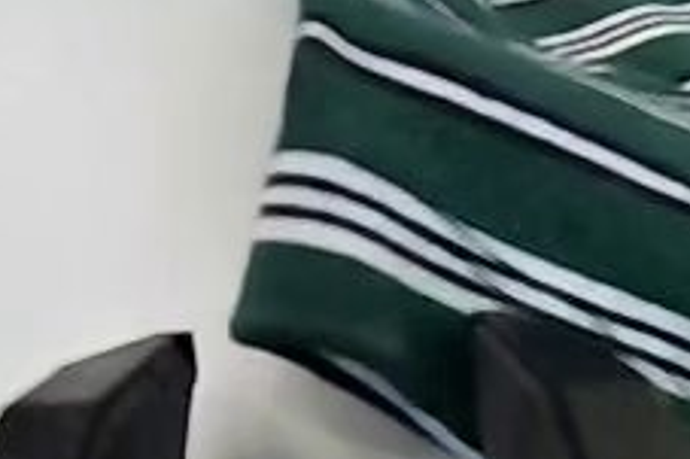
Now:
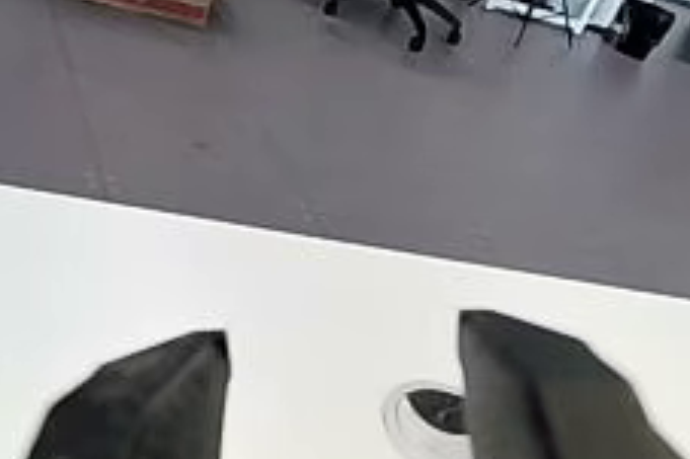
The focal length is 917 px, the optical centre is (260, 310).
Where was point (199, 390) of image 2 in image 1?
on the gripper
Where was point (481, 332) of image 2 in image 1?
on the gripper
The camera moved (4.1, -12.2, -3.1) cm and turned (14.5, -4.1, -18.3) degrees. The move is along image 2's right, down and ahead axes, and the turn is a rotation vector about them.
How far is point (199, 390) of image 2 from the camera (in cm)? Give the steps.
In image 1: it moves with the camera, so can't triangulate
Estimated depth ≈ 8.4 cm
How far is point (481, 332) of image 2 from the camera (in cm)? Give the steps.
In image 1: it moves with the camera, so can't triangulate
Estimated depth ≈ 8.7 cm
